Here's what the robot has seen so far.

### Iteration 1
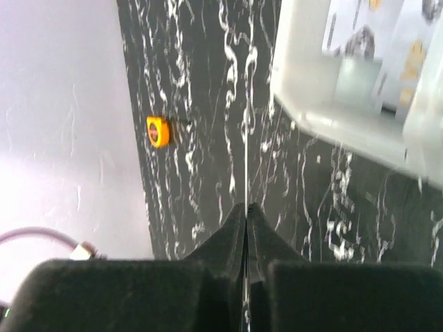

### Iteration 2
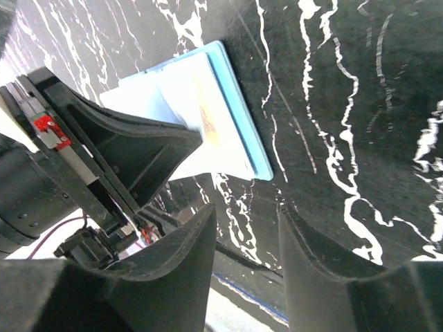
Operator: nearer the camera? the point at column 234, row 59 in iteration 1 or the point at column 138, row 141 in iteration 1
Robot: point at column 234, row 59 in iteration 1
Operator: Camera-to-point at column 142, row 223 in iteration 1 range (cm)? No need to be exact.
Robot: 84
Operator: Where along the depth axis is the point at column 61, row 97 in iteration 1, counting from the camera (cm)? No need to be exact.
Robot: 67
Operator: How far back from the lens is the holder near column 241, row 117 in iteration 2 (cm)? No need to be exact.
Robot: 21
